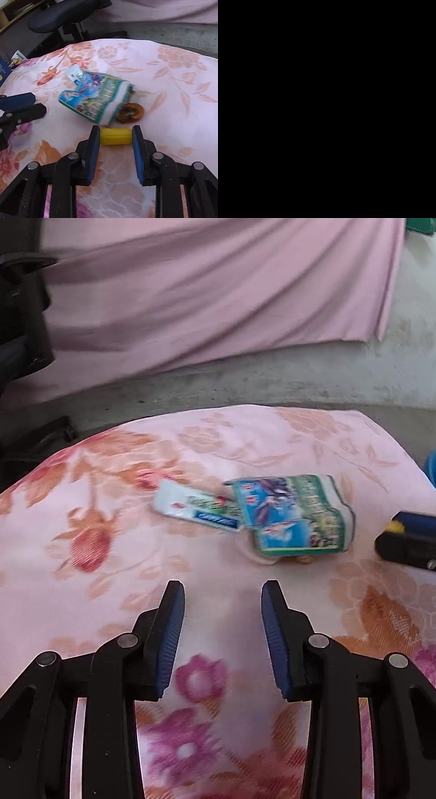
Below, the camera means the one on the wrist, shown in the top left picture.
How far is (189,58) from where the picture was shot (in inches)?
6.29

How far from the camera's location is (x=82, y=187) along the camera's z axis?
3.88 inches

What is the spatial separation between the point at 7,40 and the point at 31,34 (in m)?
0.280

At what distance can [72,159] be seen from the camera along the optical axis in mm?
75

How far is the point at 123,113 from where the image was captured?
0.141m

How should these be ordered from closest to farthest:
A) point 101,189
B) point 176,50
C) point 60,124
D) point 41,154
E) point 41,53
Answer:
1. point 101,189
2. point 41,154
3. point 60,124
4. point 176,50
5. point 41,53

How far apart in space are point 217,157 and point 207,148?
1.4 cm

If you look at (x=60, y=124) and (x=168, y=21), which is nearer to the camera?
(x=60, y=124)

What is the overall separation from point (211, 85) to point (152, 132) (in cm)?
9.4

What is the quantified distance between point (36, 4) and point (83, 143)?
1.091m

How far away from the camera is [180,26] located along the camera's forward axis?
0.707 meters

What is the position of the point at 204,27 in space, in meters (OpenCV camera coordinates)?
(0.637, -0.526, 0.606)

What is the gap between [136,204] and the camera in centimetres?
8.4

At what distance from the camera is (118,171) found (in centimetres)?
10.6

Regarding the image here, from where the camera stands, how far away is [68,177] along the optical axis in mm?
61

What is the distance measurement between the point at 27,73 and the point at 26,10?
2.811 feet

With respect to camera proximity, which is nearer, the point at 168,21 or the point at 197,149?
the point at 197,149

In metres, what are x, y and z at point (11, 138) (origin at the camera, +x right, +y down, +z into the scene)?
(-0.123, 0.041, 0.136)

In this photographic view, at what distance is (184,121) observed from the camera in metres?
0.118

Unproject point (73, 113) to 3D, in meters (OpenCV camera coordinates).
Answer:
(-0.041, 0.005, 0.153)

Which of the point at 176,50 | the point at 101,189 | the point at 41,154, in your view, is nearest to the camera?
the point at 101,189

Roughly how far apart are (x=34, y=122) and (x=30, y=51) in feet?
4.248

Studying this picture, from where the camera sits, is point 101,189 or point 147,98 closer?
point 101,189
